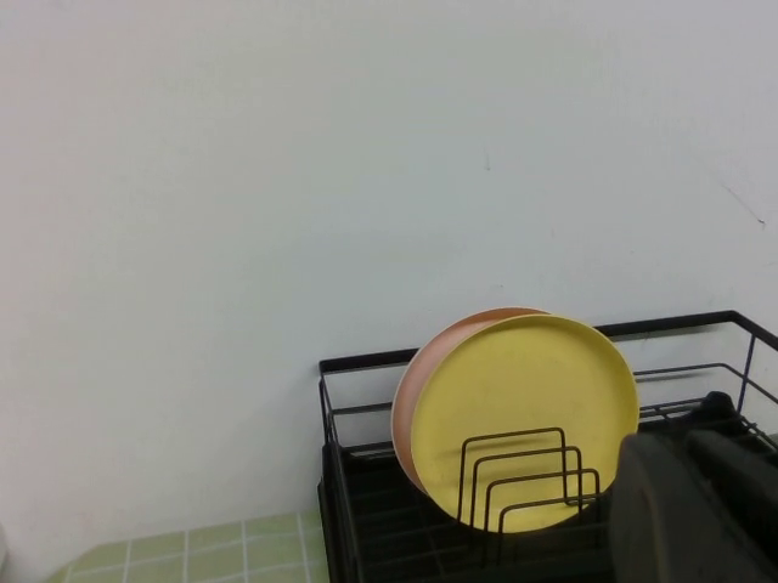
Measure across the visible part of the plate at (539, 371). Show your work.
Real size ≈ 18.6 cm
Edges: (476, 526), (569, 320)
Apparent size = sqrt((569 - 476)^2 + (526 - 320)^2) = 226 px
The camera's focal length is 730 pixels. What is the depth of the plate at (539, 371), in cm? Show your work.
Distance from the camera = focal length * real size / apparent size = 730 * 18.6 / 226 = 60.1 cm
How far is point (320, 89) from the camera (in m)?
0.579
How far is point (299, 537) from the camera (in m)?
0.655
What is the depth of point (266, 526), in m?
0.671
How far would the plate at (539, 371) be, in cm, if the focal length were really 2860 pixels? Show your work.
Distance from the camera = focal length * real size / apparent size = 2860 * 18.6 / 226 = 235.4 cm
